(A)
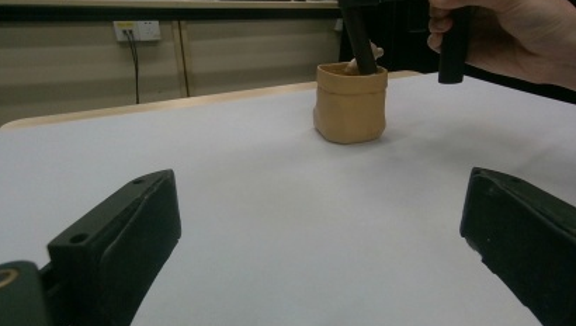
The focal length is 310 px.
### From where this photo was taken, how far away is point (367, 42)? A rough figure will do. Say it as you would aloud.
thirty-two centimetres

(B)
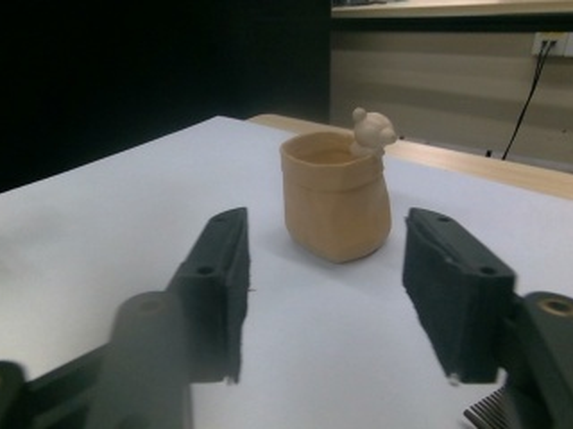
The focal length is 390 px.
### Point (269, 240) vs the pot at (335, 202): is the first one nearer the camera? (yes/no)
no

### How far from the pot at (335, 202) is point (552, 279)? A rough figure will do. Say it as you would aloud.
fifteen centimetres

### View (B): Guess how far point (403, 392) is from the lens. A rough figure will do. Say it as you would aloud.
twenty centimetres

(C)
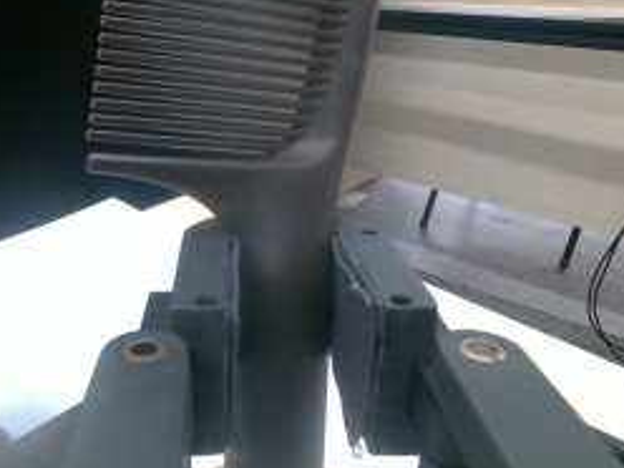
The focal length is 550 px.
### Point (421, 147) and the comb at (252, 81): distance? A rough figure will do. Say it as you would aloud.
one hundred forty-eight centimetres

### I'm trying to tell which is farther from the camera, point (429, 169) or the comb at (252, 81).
point (429, 169)

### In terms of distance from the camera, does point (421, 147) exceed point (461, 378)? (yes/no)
yes

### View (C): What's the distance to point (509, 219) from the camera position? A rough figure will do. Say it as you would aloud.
one hundred ninety-five centimetres

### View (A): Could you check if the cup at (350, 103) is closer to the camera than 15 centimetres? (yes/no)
no

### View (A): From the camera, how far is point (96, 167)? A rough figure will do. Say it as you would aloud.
twenty-nine centimetres

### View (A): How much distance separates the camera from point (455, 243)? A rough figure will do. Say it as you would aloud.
twenty-two centimetres

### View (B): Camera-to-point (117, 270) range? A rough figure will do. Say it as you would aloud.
thirty-one centimetres

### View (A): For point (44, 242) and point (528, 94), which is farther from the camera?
point (528, 94)

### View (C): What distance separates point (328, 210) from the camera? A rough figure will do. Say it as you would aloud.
ten centimetres

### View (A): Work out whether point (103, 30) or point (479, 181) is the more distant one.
point (103, 30)

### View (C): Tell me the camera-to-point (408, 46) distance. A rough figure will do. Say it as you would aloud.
one hundred forty-three centimetres

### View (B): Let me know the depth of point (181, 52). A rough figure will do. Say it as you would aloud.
ninety-seven centimetres

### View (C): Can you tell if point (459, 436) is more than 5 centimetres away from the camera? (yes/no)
yes

